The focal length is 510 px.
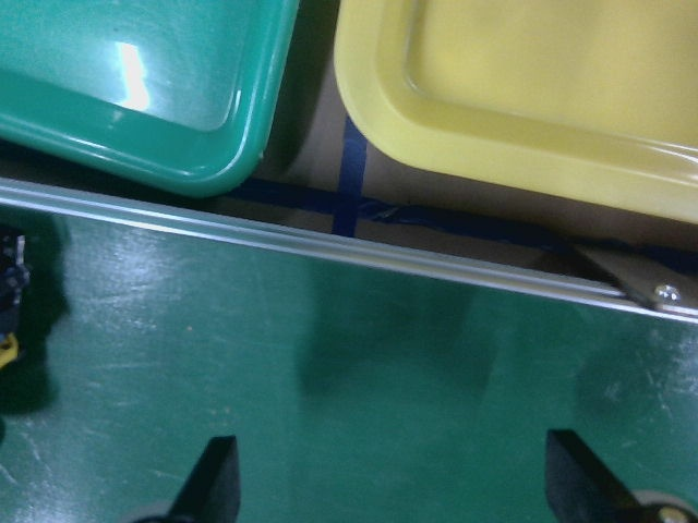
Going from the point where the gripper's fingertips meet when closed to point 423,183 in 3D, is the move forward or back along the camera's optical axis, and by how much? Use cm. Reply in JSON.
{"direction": "forward", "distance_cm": 4.9}

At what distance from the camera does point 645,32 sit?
185mm

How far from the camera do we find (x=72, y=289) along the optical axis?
15.7cm

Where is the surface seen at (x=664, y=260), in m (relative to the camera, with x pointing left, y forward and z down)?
(-0.131, 0.212, 0.000)

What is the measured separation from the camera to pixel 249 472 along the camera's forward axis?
172mm

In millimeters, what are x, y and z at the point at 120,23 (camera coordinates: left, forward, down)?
(89, 195, -92)

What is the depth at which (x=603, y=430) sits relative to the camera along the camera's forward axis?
15.9cm

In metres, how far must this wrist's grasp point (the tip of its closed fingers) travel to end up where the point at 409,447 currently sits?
0.009

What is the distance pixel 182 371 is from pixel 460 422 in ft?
0.296

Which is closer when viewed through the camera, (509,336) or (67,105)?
(509,336)

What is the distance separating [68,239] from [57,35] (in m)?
0.098

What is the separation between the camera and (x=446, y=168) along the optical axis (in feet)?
0.580

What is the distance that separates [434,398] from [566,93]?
0.126 meters

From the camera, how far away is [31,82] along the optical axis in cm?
20.1

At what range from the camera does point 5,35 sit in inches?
7.83

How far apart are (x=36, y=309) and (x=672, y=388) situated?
0.199 m

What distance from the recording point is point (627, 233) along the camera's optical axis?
8.25 inches

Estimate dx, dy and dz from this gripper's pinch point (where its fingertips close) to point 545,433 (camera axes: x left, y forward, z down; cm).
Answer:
(-5.0, 0.1, -0.3)

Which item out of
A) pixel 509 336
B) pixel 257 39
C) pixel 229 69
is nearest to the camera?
pixel 509 336

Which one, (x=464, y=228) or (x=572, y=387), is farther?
(x=464, y=228)

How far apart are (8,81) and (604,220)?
0.807 feet

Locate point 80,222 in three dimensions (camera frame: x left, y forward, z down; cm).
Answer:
(8.1, 15.1, -1.2)

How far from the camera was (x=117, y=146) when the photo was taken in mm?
189

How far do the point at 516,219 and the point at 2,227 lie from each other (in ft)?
0.601

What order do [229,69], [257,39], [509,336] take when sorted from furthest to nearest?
1. [229,69]
2. [257,39]
3. [509,336]

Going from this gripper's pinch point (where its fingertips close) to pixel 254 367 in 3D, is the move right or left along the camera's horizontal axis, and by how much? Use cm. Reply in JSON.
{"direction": "left", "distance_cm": 4.2}
